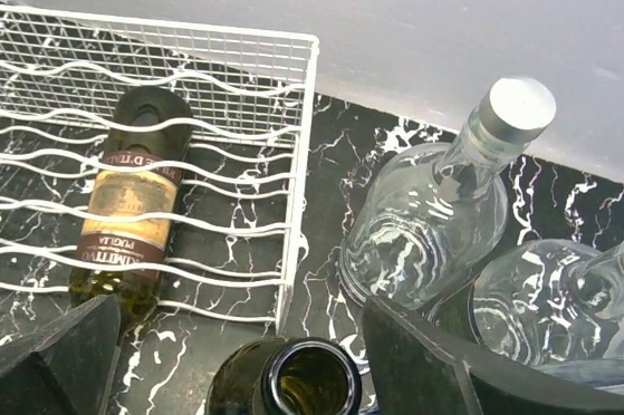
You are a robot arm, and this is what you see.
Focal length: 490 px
(1) If a finger tracing straight across the picture must touch the wine bottle at (138, 192) before the silver cap at (516, 107), does it start from the right or left?
Solution: left
(2) Pick the item nearer the photo's left edge: the wine bottle at (138, 192) or the silver cap at (516, 107)?
Solution: the wine bottle
(3) If both were the same real size, which would look bigger in the photo: the silver cap at (516, 107) or the wine bottle at (138, 192)?
Solution: the silver cap
(4) If the photo is trimmed a little at a time from the bottom, which of the silver cap at (516, 107) or the wine bottle at (138, 192) gets cut off first?
Solution: the wine bottle
(5) Sweeping your gaze down the frame from its upper edge, which would you notice first, the silver cap at (516, 107) or the wine bottle at (138, 192)?
Solution: the silver cap
